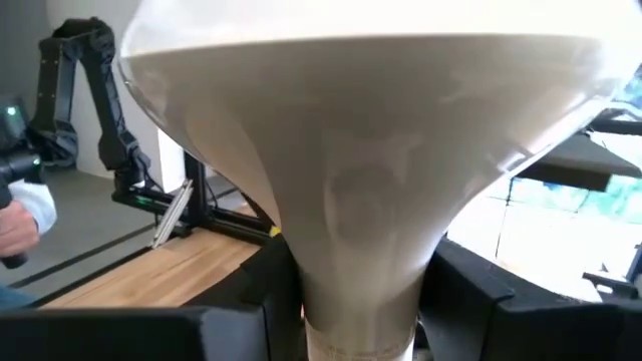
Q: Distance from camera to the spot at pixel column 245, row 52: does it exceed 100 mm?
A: No
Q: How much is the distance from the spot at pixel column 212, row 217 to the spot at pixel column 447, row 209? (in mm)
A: 696
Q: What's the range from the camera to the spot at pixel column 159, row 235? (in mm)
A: 630
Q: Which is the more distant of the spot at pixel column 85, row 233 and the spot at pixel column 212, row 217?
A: spot at pixel column 85, row 233
